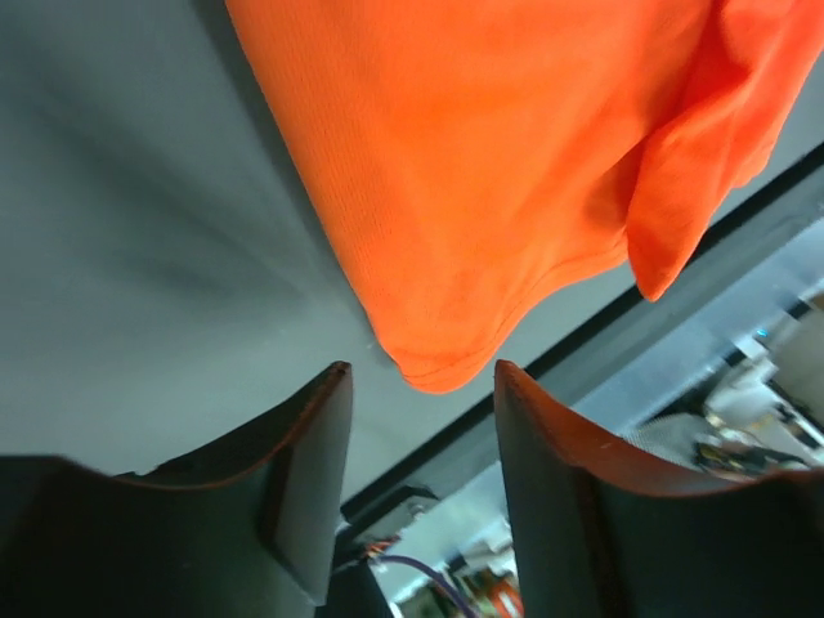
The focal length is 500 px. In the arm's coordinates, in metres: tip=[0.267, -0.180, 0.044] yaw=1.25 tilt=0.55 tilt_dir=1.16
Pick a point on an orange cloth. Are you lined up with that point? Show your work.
Orange cloth: at (491, 151)
Spot straight below the gripper: (378, 312)
Error right in the image ~ 0.040 m
Error up in the image ~ 0.046 m
Image right, in the arm's axes = (cos(yaw), sin(yaw)) = (cos(1.25), sin(1.25)) = (0.315, 0.949)
Image up, in the arm's axes = (-sin(yaw), cos(yaw)) = (-0.949, 0.315)
Move = error right * image right + error up * image up = 0.040 * (0.315, 0.949) + 0.046 * (-0.949, 0.315) = (-0.031, 0.052) m
Target = tip + move = (0.267, -0.180) + (-0.031, 0.052) = (0.236, -0.128) m
Length of the move = sqrt((-0.031)**2 + 0.052**2) = 0.061 m
Lined up (within 0.02 m)? 0.061 >= 0.02, so no
